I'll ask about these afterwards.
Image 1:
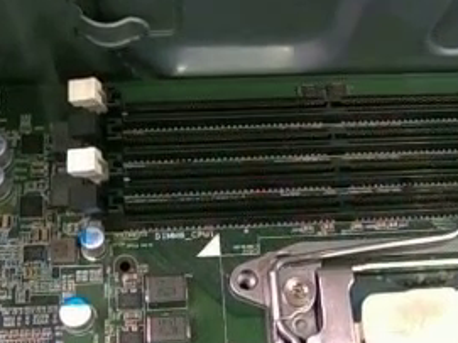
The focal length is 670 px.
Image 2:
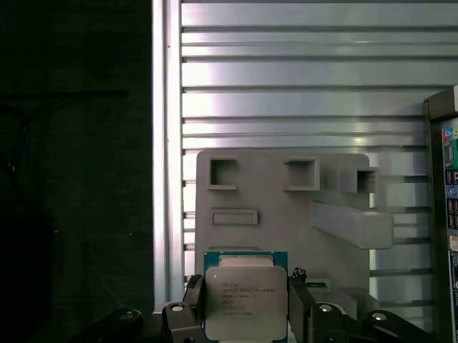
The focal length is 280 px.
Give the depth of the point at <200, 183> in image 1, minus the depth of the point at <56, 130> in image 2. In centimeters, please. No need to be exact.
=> -101 cm
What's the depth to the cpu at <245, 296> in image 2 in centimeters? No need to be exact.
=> about 15 cm
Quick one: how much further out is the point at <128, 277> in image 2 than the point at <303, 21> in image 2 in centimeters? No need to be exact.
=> about 80 cm
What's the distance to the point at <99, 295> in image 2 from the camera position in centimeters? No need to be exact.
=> about 117 cm
